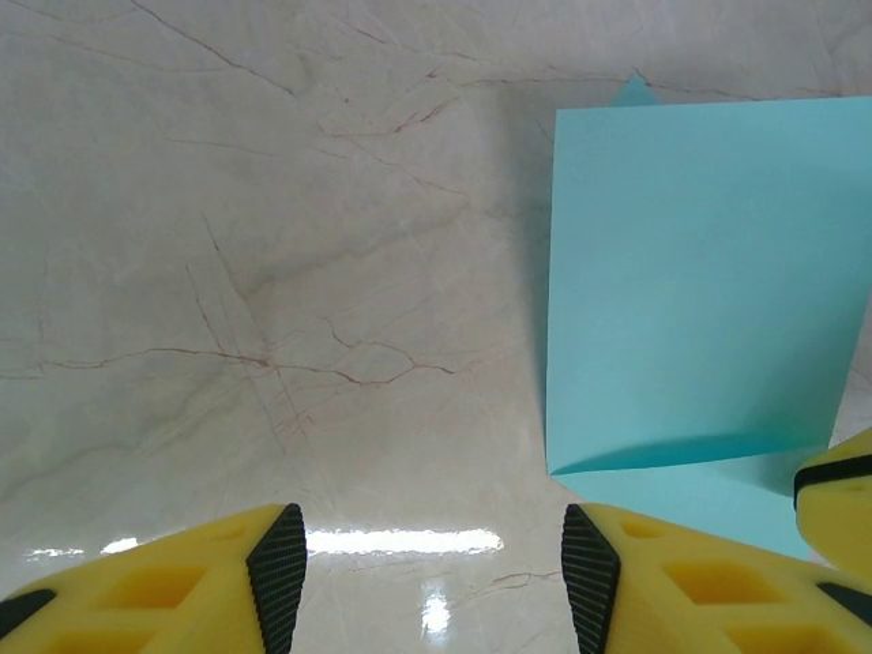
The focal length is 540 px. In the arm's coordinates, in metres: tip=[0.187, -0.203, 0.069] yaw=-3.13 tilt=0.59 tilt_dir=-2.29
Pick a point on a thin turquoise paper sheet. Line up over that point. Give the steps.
Thin turquoise paper sheet: at (713, 224)
Spot straight below the gripper: (348, 457)
Offset right in the picture ~ 0.096 m
Offset up in the picture ~ 0.063 m
Picture right, in the arm's axes = (cos(yaw), sin(yaw)) = (cos(-3.13), sin(-3.13)) = (-1.000, -0.012)
Picture up, in the arm's axes = (-sin(yaw), cos(yaw)) = (0.012, -1.000)
Move = offset right * picture right + offset up * picture up = 0.096 * (-1.000, -0.012) + 0.063 * (0.012, -1.000) = (-0.095, -0.064) m
Target = tip + move = (0.187, -0.203) + (-0.095, -0.064) = (0.092, -0.267) m
Length of the move = sqrt((-0.095)**2 + (-0.064)**2) = 0.115 m
Lined up before the move (within 0.02 m)? 0.115 >= 0.02, so no
